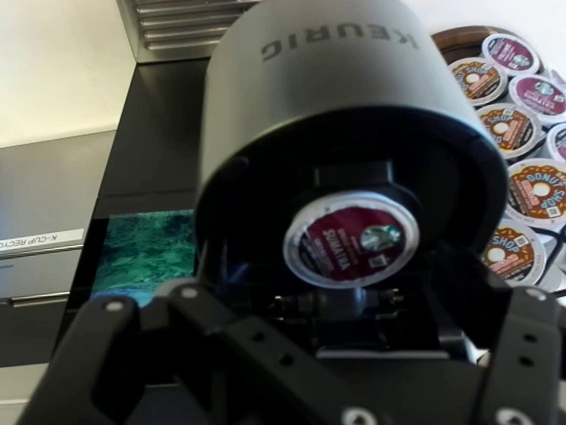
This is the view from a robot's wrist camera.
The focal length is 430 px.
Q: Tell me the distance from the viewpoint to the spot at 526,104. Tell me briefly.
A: Roughly 34.9cm from the viewpoint.
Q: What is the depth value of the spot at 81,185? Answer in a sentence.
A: I'd say 42.0cm.
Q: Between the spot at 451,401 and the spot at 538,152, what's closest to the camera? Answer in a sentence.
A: Pretty sure it's the spot at 451,401.
